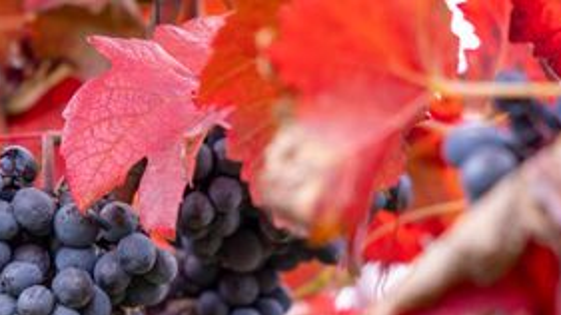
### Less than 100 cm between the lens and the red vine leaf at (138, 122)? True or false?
True.

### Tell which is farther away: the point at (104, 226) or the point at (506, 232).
The point at (104, 226).

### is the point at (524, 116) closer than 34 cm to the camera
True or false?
False.

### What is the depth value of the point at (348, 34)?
48.0 cm.

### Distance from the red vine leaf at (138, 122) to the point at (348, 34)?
12.6 cm.

